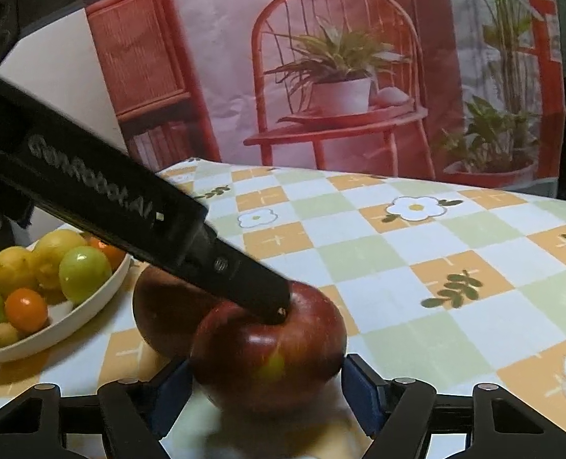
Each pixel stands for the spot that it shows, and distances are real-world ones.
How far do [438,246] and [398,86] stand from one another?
27.94 inches

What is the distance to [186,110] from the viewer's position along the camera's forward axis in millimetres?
828

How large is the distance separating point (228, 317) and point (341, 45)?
83.7 centimetres

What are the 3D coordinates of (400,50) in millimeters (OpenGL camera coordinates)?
(285, 440, -824)

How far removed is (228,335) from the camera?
12.2 cm

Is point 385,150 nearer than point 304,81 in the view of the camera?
No

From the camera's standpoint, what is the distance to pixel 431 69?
0.849 metres

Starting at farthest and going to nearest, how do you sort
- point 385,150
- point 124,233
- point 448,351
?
point 385,150, point 448,351, point 124,233

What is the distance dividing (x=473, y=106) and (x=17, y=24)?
1023 mm

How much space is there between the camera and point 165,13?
0.724 metres

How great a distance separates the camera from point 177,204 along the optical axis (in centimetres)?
9.1

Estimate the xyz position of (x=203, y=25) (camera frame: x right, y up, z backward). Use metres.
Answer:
(-0.169, 0.461, -0.751)

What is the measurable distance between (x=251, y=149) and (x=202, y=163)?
0.271 metres

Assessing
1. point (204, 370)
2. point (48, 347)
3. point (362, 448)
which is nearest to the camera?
point (204, 370)

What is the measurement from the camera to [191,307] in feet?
0.602

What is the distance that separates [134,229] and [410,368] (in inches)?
6.10

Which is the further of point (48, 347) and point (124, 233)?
point (48, 347)

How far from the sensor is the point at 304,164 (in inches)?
36.57

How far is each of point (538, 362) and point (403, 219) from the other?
18.8 centimetres

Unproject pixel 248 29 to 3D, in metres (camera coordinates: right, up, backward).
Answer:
(-0.071, 0.452, -0.770)

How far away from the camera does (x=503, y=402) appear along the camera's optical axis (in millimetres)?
73

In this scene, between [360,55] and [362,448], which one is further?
[360,55]

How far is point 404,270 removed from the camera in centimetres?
25.9
